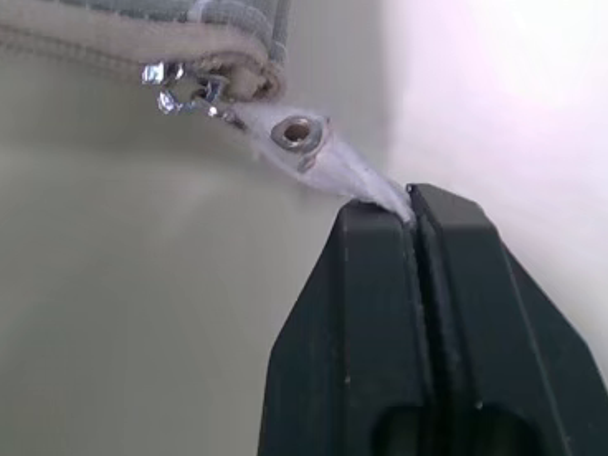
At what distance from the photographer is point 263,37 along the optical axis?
0.099 meters

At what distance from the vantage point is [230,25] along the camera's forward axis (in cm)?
9.6

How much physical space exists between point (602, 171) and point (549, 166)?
11 millimetres

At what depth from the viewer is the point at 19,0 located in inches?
3.79

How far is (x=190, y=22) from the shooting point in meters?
0.095

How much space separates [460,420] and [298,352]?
0.053 feet

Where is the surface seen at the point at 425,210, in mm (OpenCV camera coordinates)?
(15, -2, 81)

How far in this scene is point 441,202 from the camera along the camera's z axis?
82 mm

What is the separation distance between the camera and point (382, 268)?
0.229 feet

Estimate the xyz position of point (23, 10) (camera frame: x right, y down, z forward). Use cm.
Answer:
(-4.2, -3.3, 9.7)

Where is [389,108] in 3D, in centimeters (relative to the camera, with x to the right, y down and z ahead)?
(1.8, -2.6, 13.7)

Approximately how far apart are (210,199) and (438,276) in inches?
2.20

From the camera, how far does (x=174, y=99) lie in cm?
10.5

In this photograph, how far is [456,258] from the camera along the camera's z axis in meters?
0.070

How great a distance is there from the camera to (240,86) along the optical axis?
103 millimetres
